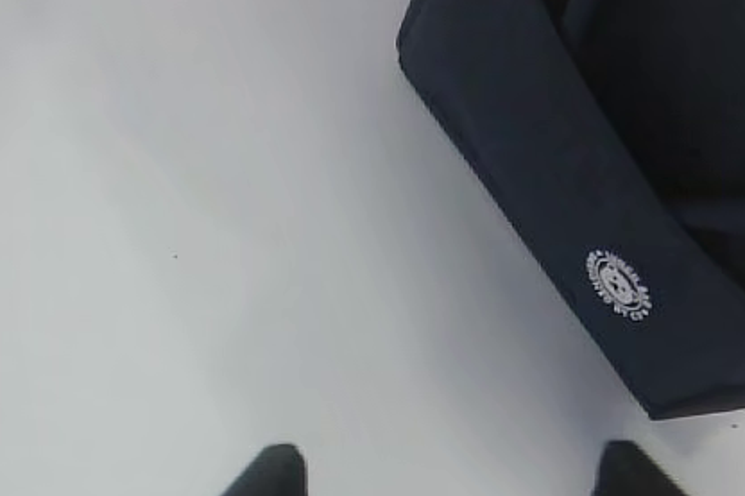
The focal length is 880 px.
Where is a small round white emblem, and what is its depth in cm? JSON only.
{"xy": [618, 282], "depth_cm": 34.0}
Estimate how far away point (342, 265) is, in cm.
39.1
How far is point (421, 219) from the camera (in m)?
0.402
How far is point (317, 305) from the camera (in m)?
0.385
